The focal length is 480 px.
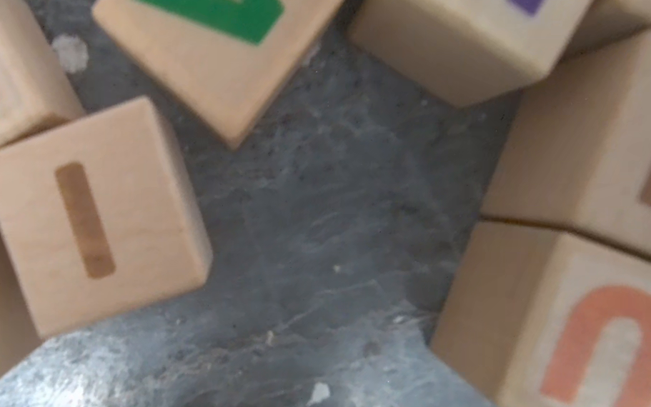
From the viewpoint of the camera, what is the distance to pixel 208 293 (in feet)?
0.34

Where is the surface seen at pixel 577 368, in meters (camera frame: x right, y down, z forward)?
(0.041, 0.026, 0.087)

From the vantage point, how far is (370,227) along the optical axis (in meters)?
0.11

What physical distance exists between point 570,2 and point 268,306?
7.4 cm

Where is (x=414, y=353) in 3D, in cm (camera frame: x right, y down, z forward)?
(1.9, 3.3, 11.4)

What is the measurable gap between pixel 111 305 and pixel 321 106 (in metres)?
0.06

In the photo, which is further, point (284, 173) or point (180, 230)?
point (284, 173)

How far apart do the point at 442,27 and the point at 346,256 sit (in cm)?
4.7

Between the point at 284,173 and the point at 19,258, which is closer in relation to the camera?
the point at 19,258

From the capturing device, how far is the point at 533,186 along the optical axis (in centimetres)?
9.8

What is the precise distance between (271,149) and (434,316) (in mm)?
51

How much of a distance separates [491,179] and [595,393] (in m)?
0.04

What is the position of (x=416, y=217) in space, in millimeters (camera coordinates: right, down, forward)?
(19, 3, 113)

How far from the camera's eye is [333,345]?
4.34 inches

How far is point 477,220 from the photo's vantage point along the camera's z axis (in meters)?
0.12

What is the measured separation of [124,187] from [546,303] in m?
0.07

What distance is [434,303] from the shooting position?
0.11 m

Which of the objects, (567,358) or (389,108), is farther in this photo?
(389,108)

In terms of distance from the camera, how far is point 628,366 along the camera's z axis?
3.50 inches

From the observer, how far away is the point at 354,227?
4.33 inches

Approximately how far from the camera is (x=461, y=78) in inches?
3.86
